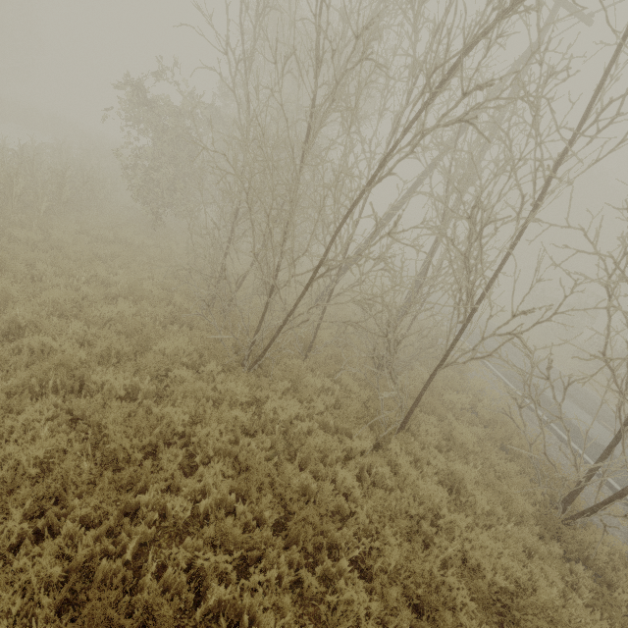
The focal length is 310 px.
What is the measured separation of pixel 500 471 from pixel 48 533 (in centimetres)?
831

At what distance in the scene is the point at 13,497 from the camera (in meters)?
3.33

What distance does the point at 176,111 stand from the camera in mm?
12281

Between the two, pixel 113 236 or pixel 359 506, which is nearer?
pixel 359 506

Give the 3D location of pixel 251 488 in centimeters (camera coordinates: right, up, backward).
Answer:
(-92, -258, -465)

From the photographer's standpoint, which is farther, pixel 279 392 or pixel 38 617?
pixel 279 392

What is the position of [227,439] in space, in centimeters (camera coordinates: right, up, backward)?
(-142, -205, -515)

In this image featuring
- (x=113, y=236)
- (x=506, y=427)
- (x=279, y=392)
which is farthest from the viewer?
(x=113, y=236)

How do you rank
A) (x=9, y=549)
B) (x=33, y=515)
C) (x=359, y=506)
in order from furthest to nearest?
(x=359, y=506) → (x=33, y=515) → (x=9, y=549)

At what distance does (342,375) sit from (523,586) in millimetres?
4895

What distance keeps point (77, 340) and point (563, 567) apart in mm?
9903

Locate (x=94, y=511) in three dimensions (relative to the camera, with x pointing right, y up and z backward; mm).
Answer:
(-2697, -2431, -3861)

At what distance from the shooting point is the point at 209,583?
11.6ft

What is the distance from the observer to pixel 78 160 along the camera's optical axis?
15.7m

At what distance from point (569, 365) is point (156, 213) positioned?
82.0 feet

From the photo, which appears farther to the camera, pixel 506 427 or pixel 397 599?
pixel 506 427

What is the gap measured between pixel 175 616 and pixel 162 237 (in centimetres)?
1204

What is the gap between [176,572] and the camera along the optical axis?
3.40 meters

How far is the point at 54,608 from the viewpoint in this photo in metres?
2.98

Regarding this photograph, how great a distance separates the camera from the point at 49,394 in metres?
4.90

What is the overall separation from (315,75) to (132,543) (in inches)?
290

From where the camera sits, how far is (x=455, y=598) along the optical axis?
4520mm

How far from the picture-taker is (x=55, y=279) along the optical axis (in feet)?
24.5
